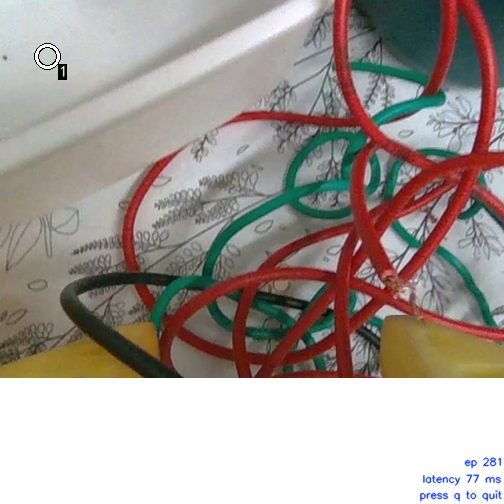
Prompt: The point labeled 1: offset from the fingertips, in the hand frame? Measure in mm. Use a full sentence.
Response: The hand-frame displacement from the fingertips to the point labeled 1 is 77 millimeters to the left, 34 millimeters up and 97 millimeters forward.

